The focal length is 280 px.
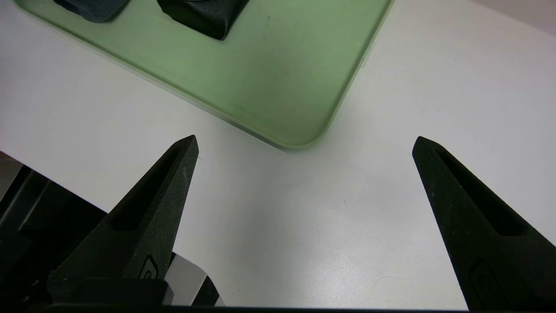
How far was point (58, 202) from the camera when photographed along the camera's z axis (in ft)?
1.16

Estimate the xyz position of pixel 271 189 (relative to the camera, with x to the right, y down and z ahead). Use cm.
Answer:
(-0.9, 3.1, 28.0)

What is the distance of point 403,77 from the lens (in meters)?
0.28

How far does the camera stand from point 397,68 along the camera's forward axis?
11.26 inches

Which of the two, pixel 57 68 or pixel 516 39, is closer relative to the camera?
pixel 516 39

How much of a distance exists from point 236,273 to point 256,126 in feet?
0.48

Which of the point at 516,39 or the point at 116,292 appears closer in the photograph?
the point at 116,292

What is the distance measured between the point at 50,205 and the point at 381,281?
1.359ft

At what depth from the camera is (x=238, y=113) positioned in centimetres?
28.8

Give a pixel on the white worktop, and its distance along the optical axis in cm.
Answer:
[304,226], 27.5 cm

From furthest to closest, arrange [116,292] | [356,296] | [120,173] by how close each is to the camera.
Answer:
[120,173], [356,296], [116,292]

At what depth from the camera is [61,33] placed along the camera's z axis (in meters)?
0.31

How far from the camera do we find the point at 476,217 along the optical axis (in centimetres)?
7.5

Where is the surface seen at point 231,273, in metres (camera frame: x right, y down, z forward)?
(-0.047, 0.112, 0.274)

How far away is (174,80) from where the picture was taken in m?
0.29

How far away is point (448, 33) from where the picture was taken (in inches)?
11.30

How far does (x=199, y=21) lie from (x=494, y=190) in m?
0.33

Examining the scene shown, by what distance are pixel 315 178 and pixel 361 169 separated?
0.153ft
